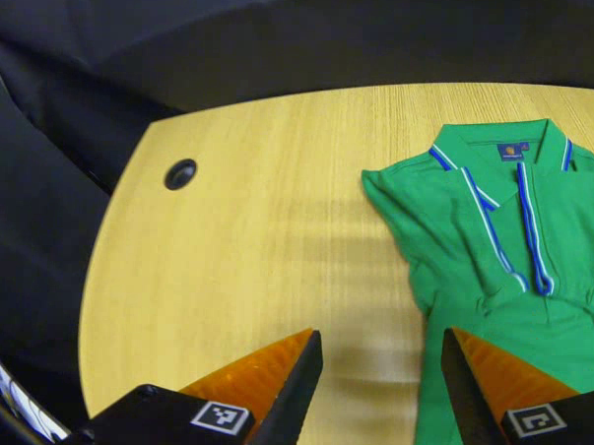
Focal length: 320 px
[request] Estimate how far the wooden table seen at 236,265 lies from point 510,117 in the physical scene. In mm, please.
[reply] 381 millimetres
[request] Is the gap between the camera and point 406,280 smaller than 600 millimetres? (Y/N)
[reply] Y
[request] Depth estimate for point 355,242, please. In mm, please.
[reply] 287 millimetres
[request] From the camera, how far is the green polo shirt seen at 542,285 (mm)?
[reply] 193 millimetres
[request] What's the camera depth reading for the wooden table seen at 236,265 (mm)?
[reply] 318 millimetres
[request] Of point 429,302 and point 510,117, which is a longer way from the camera?
[reply] point 510,117
[request] hey which is further back, point 462,300 or point 496,25
[reply] point 496,25
